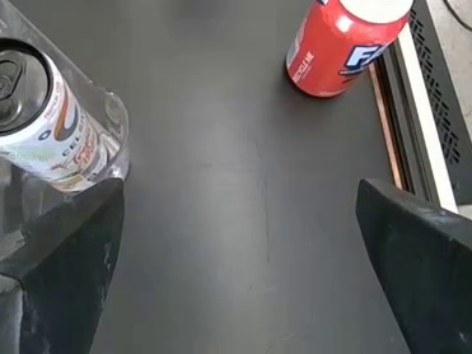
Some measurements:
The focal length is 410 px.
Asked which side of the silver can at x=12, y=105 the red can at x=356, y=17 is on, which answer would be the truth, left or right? right
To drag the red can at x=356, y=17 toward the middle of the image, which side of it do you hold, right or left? left
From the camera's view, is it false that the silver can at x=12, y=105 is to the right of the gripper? yes
